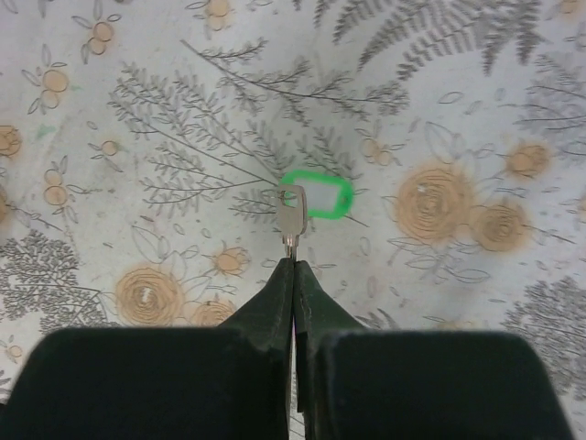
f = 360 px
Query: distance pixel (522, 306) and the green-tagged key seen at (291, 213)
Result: about 15.7 cm
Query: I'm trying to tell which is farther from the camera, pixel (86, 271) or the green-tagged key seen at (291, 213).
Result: pixel (86, 271)
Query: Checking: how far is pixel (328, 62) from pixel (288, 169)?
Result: about 5.8 cm
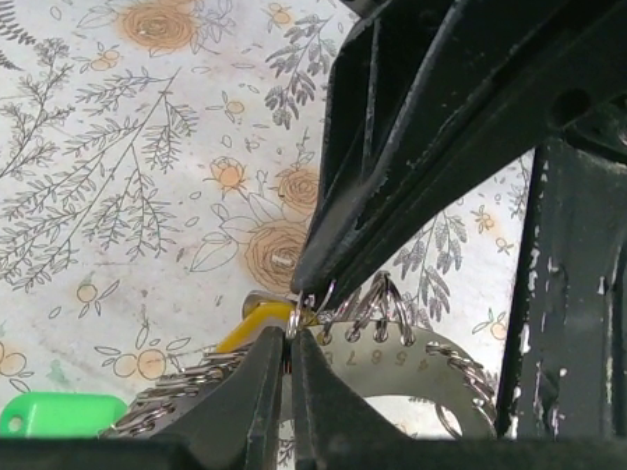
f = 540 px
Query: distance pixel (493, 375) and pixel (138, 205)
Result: about 17.7 cm
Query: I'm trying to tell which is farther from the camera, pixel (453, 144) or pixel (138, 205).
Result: pixel (138, 205)
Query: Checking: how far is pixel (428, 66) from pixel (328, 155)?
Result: about 5.1 cm
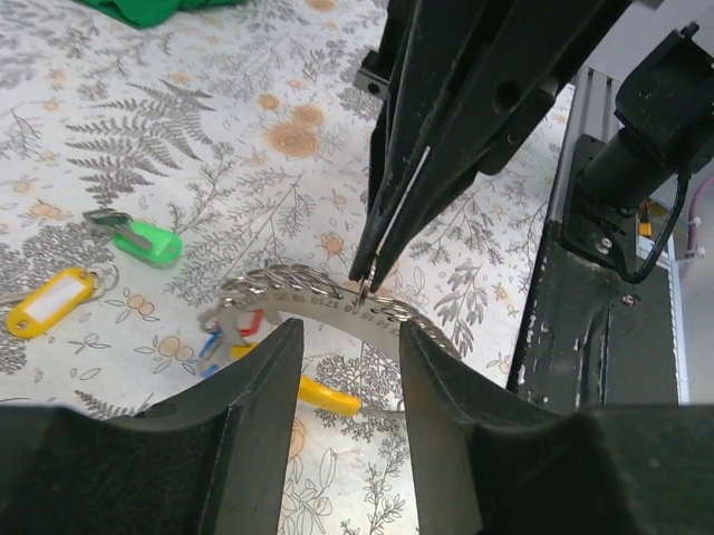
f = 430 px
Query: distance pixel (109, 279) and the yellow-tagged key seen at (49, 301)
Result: about 3.3 cm
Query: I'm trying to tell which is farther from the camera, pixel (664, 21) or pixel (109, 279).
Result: pixel (664, 21)
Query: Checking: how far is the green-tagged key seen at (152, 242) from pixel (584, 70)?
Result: about 64.2 cm
